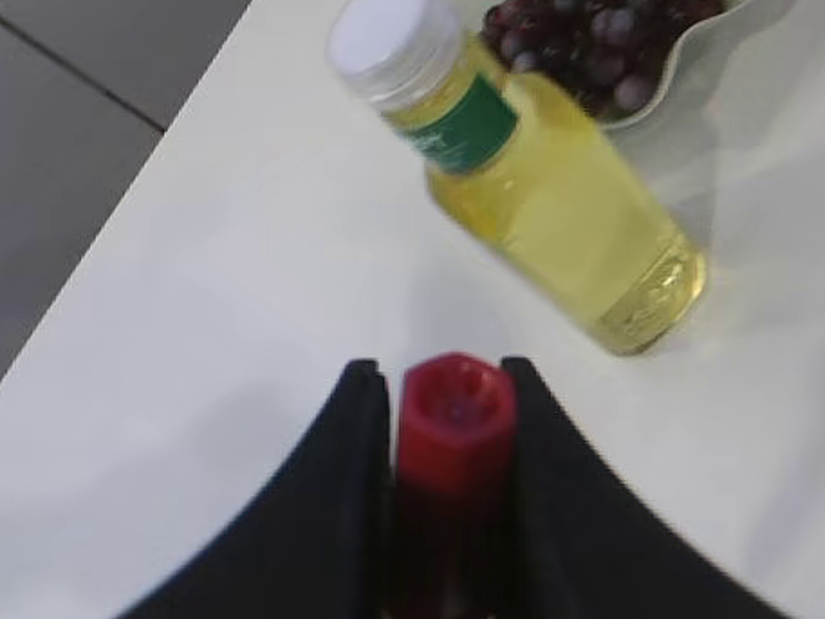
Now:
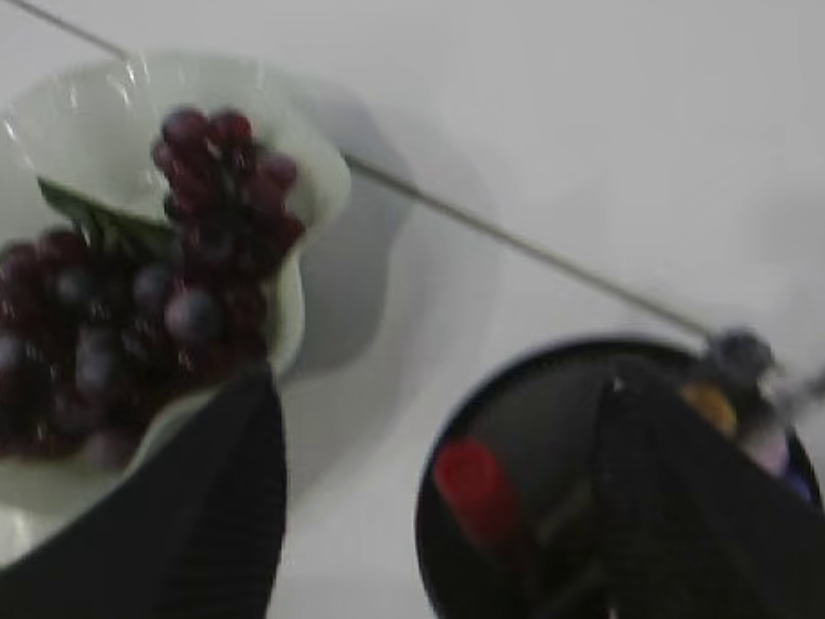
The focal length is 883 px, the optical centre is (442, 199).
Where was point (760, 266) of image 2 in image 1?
out of view
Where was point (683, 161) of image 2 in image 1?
out of view
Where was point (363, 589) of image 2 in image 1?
out of view
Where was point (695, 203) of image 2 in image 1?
out of view
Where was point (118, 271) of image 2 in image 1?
out of view
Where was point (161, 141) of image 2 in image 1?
out of view
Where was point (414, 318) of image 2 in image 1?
out of view
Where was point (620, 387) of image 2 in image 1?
on the gripper
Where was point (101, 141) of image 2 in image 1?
out of view
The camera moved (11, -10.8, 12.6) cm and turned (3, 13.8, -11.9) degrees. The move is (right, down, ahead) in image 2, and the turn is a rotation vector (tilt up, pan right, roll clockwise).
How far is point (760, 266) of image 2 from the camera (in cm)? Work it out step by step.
In image 1: out of view, so can't triangulate
Depth by eye ~ 32.7 cm
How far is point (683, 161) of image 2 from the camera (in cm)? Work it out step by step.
In image 1: out of view, so can't triangulate
Depth by eye ~ 36.7 cm
